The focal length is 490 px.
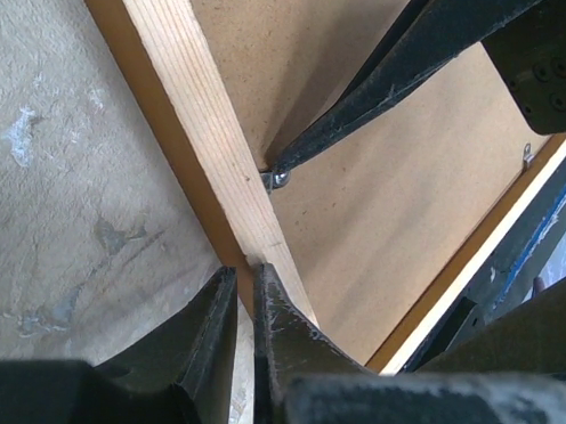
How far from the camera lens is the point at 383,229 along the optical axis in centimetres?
21.2

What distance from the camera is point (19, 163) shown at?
11.0 cm

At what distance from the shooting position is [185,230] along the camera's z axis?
0.150m

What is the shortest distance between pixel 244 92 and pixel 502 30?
0.078 meters

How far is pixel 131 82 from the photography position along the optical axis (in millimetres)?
119

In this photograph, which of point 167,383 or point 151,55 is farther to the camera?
point 151,55

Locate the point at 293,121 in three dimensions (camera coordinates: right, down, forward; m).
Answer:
(0.003, -0.029, 0.155)

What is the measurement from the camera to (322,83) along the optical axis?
0.158 m

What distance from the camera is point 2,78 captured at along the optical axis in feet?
0.334

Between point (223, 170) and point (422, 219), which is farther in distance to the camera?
point (422, 219)

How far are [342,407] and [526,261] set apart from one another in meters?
0.390

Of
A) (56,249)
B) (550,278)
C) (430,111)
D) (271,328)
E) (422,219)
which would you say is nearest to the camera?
(271,328)

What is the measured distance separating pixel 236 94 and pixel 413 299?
162 millimetres

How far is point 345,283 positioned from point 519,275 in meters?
0.229

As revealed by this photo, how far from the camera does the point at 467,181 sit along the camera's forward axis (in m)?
0.251

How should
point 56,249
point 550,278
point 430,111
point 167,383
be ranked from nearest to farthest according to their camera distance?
point 167,383, point 56,249, point 430,111, point 550,278

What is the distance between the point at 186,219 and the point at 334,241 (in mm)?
65

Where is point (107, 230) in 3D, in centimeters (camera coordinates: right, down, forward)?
(-4.8, 0.5, 13.2)

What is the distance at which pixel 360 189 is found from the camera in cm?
19.0

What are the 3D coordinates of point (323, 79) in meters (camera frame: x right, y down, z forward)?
(0.013, -0.043, 0.158)

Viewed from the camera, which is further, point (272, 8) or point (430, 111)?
point (430, 111)

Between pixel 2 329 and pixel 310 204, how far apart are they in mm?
100

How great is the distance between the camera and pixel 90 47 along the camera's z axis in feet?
0.368
